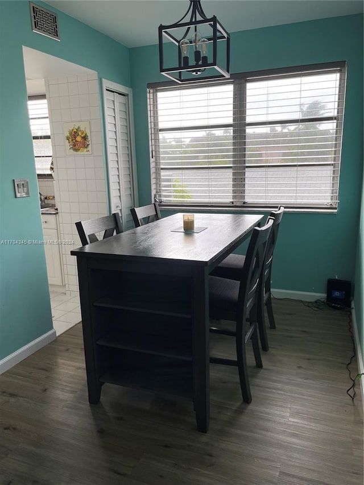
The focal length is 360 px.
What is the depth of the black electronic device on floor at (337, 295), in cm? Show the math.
Edge pixels: (338, 278), (338, 309)
Actual size ≈ 28.2 cm
Apparent size = 309 − 278 = 31 px
Depth = focal length × actual size / apparent size = 360 × 28.2 / 31 = 327.5 cm
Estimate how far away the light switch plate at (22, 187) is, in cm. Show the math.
Edge pixels: (21, 178), (21, 198)
Actual size ≈ 13.4 cm
Apparent size = 198 − 178 = 20 px
Depth = focal length × actual size / apparent size = 360 × 13.4 / 20 = 241.2 cm
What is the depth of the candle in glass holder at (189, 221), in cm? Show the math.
Edge pixels: (188, 213), (188, 231)
Actual size ≈ 12.2 cm
Apparent size = 231 − 213 = 18 px
Depth = focal length × actual size / apparent size = 360 × 12.2 / 18 = 244.0 cm
